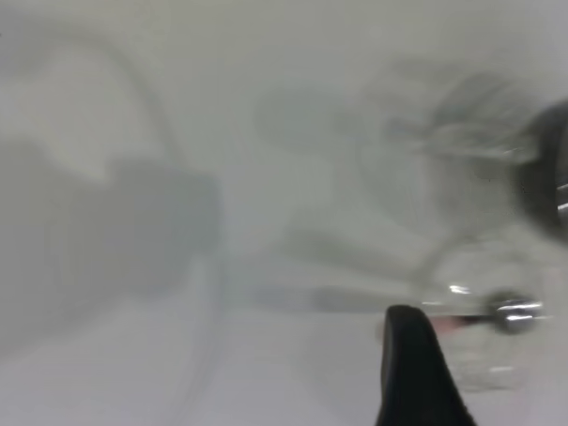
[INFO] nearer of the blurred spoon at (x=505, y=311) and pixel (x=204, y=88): pixel (x=204, y=88)
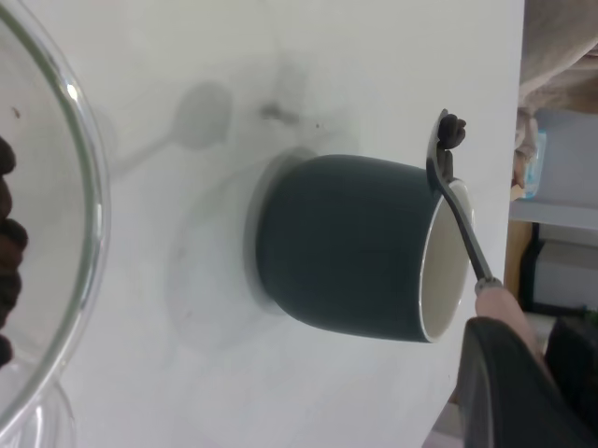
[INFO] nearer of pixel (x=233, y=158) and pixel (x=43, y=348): pixel (x=43, y=348)
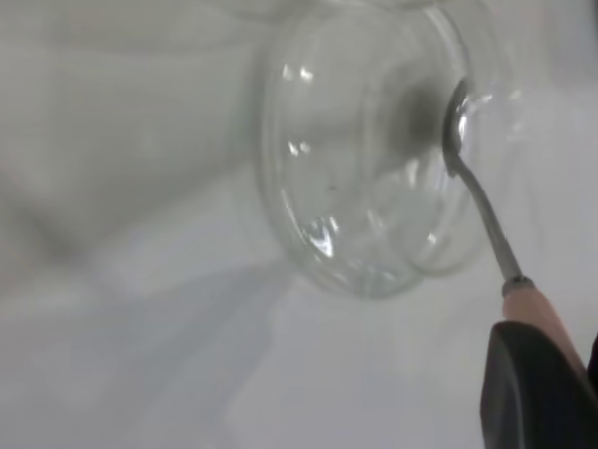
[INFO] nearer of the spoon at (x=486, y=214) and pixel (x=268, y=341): pixel (x=268, y=341)
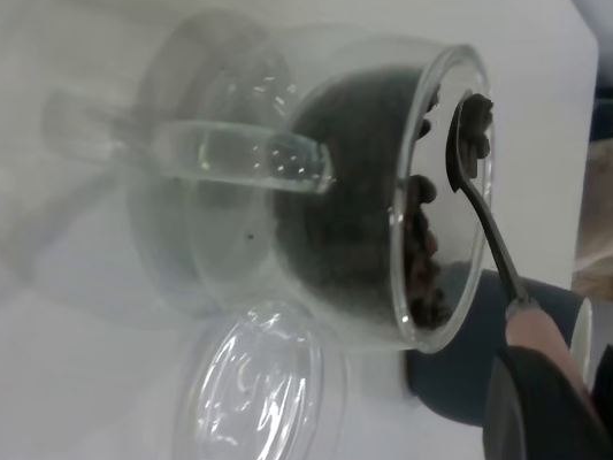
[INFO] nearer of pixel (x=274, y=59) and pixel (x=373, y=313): pixel (x=373, y=313)
